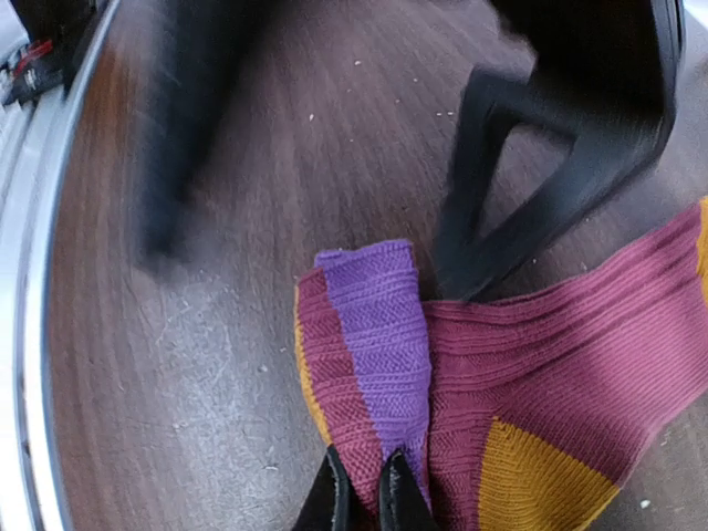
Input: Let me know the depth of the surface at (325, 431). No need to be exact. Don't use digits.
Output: Eighty-four millimetres
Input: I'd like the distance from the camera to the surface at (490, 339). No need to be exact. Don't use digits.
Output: One hundred fourteen millimetres
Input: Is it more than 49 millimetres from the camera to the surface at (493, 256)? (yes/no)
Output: Yes
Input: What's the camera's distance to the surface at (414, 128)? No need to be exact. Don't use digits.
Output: One hundred fifty-nine millimetres
